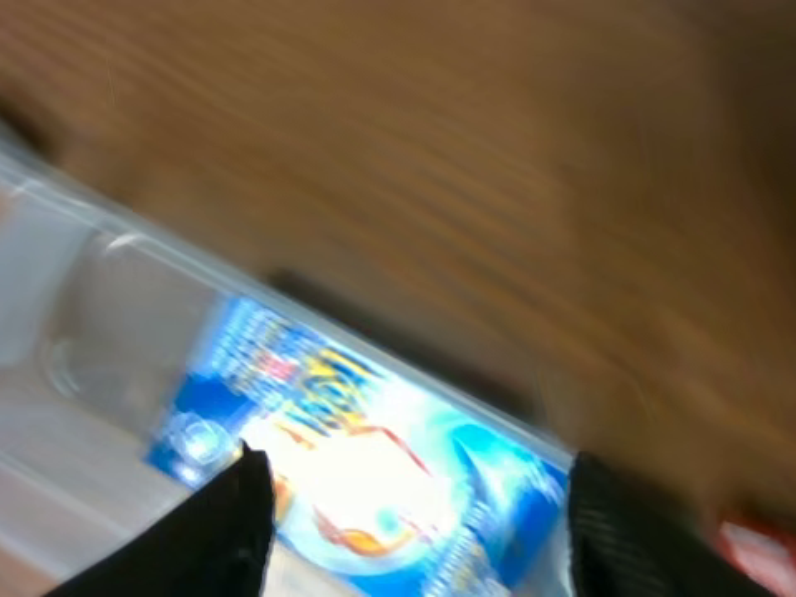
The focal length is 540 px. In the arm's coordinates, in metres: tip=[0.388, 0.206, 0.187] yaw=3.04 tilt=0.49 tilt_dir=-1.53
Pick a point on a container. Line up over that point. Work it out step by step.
Container: pixel (43, 347)
Spot straight below the gripper: (448, 380)
Offset right in the image ≈ -0.234 m
Offset up in the image ≈ 0.014 m
Image right, in the arm's axes = (cos(yaw), sin(yaw)) = (cos(3.04), sin(3.04)) = (-0.995, 0.101)
Image up, in the arm's axes = (-sin(yaw), cos(yaw)) = (-0.101, -0.995)
Move = offset right × image right + offset up × image up = -0.234 × (-0.995, 0.101) + 0.014 × (-0.101, -0.995) = (0.231, -0.038) m
Goal = tip + move = (0.388, 0.206) + (0.231, -0.038) = (0.619, 0.168) m
Length of the move = √(0.231² + (-0.038)²) = 0.234 m
Already lined up (within 0.02 m)? 0.234 ≥ 0.02, so no
